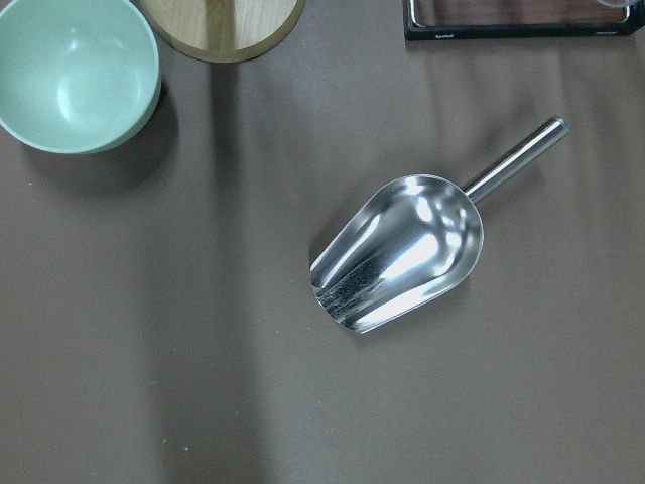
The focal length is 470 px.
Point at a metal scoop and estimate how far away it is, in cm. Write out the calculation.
Position in the image: (413, 241)
Opposite edges: (405, 176), (480, 251)
Apparent size = sqrt((480 - 405)**2 + (251 - 176)**2) = 106 px
Physical size ~ 8.4 cm
Distance from the camera = focal length * physical size / apparent size = 470 * 8.4 / 106 = 37.2 cm
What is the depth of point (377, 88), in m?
0.419
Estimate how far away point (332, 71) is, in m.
0.419
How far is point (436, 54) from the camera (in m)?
0.423
